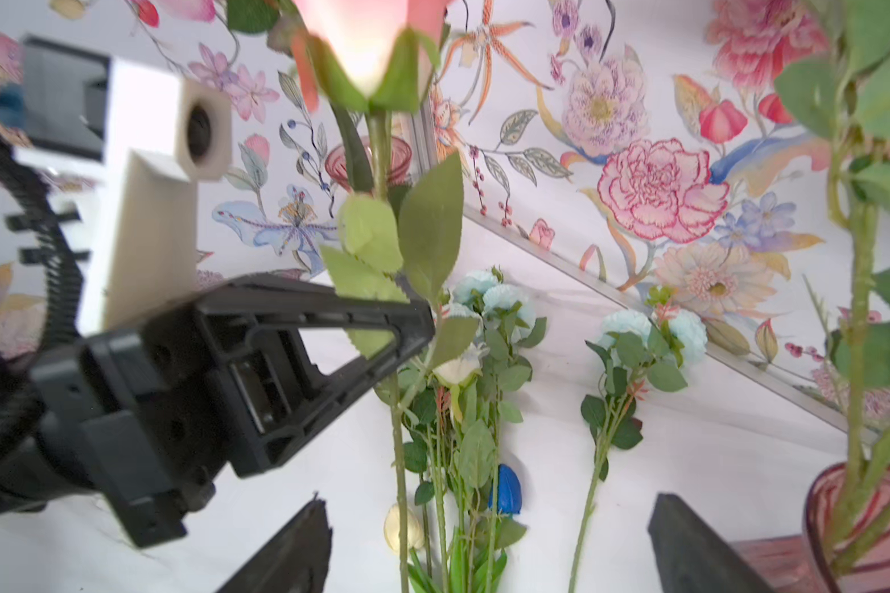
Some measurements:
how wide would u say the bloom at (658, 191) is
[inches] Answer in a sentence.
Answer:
For the bloom at (658, 191), the width is 5.0 inches.
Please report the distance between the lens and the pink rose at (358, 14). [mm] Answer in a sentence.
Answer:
The estimated depth of the pink rose at (358, 14) from the camera is 108 millimetres.
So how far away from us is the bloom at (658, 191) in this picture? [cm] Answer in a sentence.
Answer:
The distance between the lens and the bloom at (658, 191) is 47.0 centimetres.
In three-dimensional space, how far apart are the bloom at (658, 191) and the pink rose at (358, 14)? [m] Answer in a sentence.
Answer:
The real-world distance between the bloom at (658, 191) and the pink rose at (358, 14) is approximately 0.441 metres.
